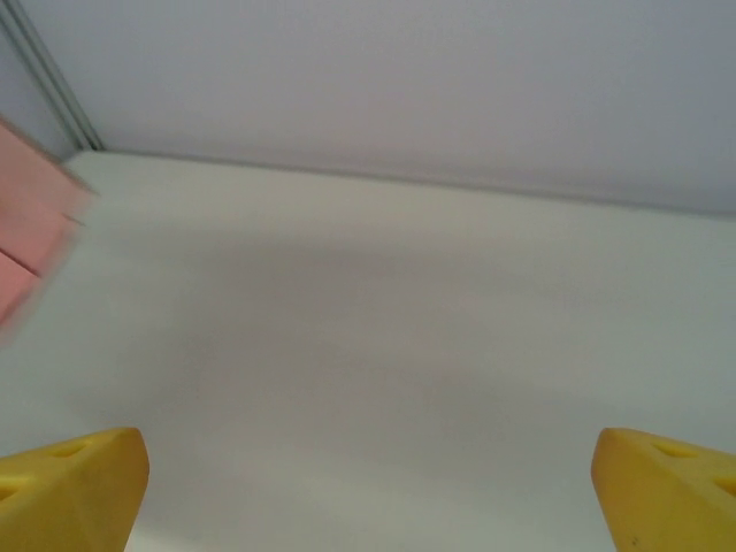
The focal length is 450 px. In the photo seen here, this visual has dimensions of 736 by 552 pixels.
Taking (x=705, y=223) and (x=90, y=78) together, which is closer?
(x=705, y=223)

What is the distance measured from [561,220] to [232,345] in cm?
40.3

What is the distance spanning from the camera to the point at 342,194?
24.54 inches

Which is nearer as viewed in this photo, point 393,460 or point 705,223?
point 393,460

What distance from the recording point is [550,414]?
369mm

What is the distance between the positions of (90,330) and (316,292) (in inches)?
10.14

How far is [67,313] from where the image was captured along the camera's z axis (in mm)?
521

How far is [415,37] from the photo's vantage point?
0.519 m

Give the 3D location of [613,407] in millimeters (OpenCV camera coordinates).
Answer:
(201, 109, 367)

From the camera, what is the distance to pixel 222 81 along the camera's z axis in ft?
2.176

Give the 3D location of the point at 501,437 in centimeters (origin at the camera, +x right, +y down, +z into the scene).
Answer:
(10.6, 13.1, 36.1)

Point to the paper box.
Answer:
[29,246]

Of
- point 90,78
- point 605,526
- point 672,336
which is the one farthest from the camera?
point 90,78

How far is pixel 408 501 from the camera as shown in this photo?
33.5 centimetres

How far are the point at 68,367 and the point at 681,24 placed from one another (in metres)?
0.698

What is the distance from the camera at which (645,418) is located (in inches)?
14.09

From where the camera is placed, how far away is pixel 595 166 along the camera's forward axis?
1.820 feet

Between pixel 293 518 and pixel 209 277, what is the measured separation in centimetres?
30.2
